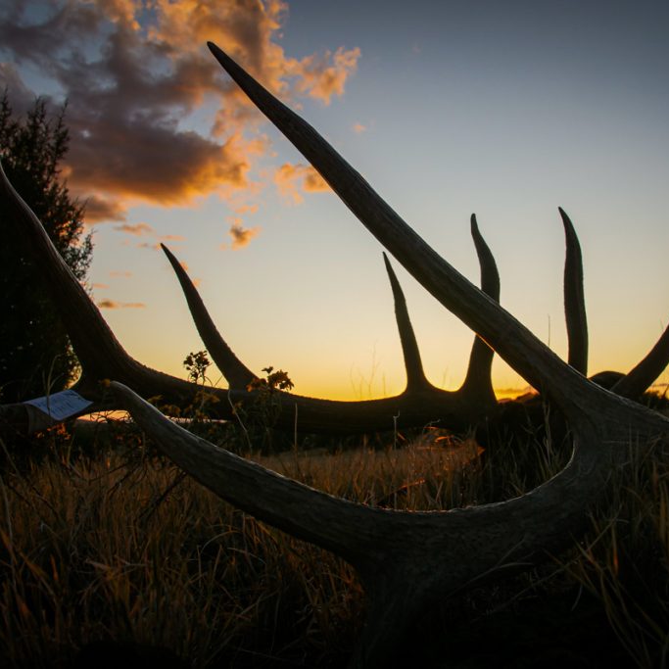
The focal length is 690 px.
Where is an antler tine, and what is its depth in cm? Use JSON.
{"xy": [440, 270], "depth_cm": 51.3}
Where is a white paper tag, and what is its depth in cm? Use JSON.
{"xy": [60, 405], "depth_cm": 73.9}
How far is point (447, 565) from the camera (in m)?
0.40
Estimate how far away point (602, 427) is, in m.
0.49
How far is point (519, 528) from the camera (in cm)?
41.5
